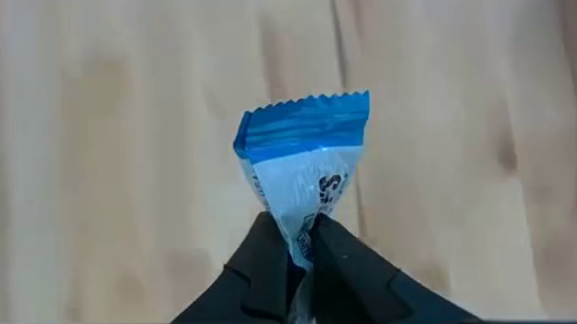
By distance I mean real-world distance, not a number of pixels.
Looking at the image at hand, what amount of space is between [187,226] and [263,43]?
119 millimetres

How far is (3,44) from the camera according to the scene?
285 millimetres

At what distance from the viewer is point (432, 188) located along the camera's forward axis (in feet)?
0.79

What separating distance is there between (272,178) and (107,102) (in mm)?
216

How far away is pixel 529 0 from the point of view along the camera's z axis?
0.25 m

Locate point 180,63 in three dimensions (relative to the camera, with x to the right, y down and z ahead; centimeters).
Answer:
(-6.7, -6.1, 26.8)

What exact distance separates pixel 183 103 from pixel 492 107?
17.7 centimetres

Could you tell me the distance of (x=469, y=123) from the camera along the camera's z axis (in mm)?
243

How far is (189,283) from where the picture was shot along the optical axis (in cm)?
25.4

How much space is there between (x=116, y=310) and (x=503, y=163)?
23.8 centimetres

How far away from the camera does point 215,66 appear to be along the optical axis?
0.27m

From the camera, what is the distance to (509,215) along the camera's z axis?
0.24 m

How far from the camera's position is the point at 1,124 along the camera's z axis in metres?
0.28

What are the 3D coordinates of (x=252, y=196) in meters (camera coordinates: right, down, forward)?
(-0.021, 0.020, 0.254)

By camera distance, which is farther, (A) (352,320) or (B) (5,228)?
(B) (5,228)

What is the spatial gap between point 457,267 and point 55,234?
9.48 inches

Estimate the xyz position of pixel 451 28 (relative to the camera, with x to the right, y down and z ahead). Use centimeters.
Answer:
(9.1, -7.5, 24.9)

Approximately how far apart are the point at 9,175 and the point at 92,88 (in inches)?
3.14

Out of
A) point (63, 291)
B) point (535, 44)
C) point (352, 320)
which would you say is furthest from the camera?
point (63, 291)

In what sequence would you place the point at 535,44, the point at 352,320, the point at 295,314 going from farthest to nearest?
the point at 535,44 > the point at 295,314 > the point at 352,320

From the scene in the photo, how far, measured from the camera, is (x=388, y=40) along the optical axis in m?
0.25

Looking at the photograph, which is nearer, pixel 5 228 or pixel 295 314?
pixel 295 314
